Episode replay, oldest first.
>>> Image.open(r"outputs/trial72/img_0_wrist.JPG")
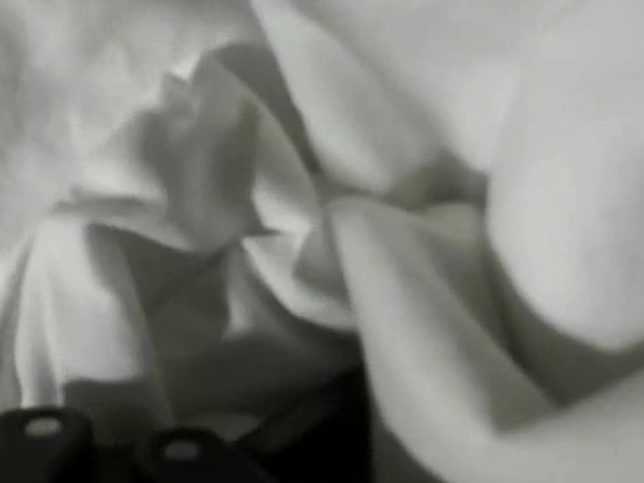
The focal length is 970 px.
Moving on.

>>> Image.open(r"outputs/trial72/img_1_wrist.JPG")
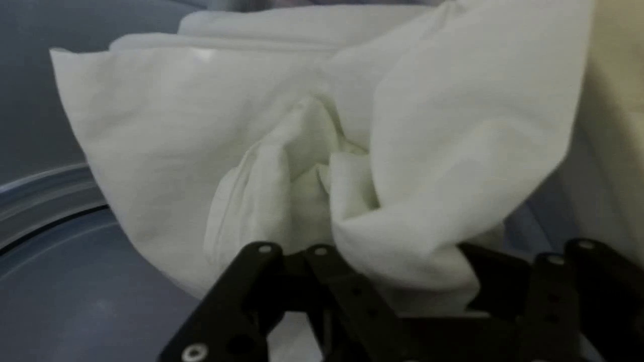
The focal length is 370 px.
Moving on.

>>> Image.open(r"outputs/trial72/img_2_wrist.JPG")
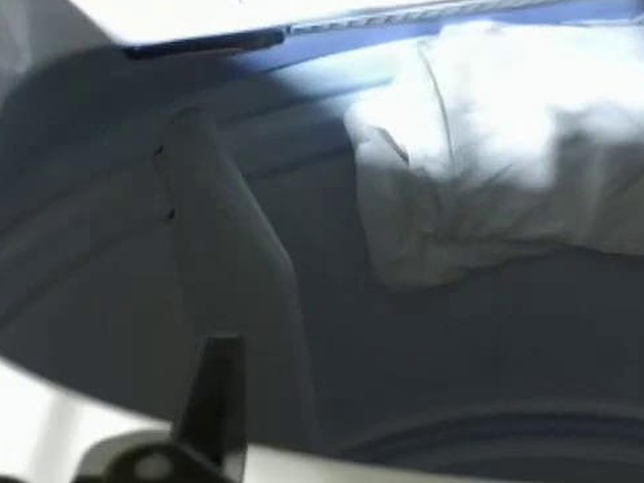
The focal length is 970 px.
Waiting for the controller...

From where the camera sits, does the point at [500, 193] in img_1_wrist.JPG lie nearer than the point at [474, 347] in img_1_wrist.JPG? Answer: nope
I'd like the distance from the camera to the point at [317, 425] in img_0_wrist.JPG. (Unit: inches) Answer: About 4.8 inches from the camera.
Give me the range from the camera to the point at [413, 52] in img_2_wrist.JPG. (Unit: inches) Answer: The camera is 27.9 inches from the point at [413, 52] in img_2_wrist.JPG.
